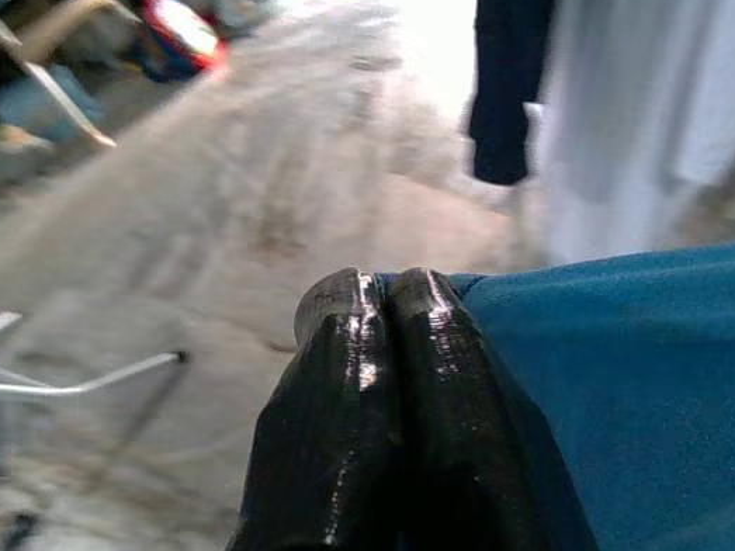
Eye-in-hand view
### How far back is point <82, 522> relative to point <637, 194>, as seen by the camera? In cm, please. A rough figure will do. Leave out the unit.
19

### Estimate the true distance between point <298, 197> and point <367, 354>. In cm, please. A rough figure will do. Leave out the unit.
128

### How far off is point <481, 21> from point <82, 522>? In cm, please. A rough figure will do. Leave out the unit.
100

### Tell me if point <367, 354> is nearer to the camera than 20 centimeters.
Yes

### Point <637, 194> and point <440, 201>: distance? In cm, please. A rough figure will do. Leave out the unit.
49

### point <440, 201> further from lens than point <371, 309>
Yes

